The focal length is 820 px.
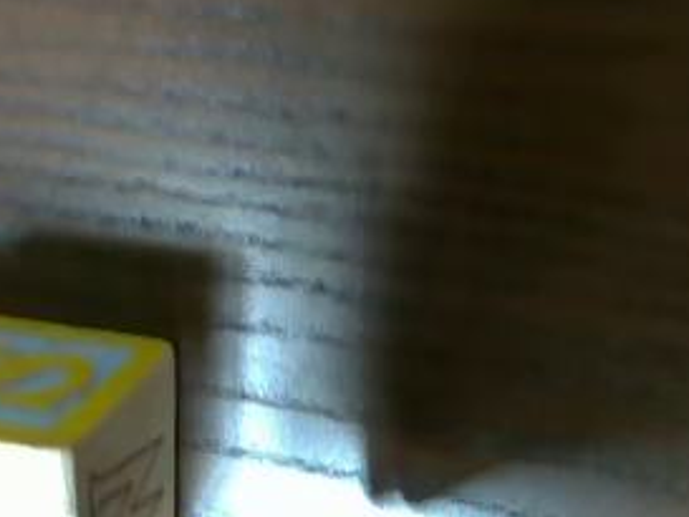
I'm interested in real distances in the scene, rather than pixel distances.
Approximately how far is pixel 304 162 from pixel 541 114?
0.089 ft

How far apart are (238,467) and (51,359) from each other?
0.028 metres

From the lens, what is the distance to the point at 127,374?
0.093m

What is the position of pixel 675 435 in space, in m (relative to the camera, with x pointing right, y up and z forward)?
(0.040, -0.021, 0.096)

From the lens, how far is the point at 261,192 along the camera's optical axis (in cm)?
9.8

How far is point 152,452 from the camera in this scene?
9.8 cm

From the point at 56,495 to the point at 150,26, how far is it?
0.171ft

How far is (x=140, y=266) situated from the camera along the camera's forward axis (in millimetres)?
103

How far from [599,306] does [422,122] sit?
0.029 metres

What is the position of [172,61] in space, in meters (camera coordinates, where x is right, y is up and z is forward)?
(-0.020, 0.022, 0.095)

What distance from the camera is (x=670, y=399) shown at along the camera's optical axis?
3.75 inches

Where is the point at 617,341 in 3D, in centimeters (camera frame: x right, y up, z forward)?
(3.2, -1.0, 9.5)

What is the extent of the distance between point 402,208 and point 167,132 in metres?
0.029

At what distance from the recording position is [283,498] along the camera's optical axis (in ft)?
0.354

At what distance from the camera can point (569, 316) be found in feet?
0.311

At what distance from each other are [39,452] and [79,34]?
4.8 cm

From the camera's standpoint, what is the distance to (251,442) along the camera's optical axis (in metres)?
0.106

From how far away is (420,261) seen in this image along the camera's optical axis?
0.096 metres
